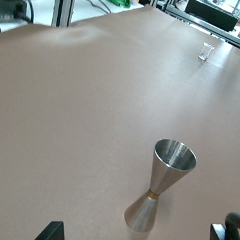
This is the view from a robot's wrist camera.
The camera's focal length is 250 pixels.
From the fingertips, the distance to the steel double-cone jigger near (160, 190) comes to 117 mm.
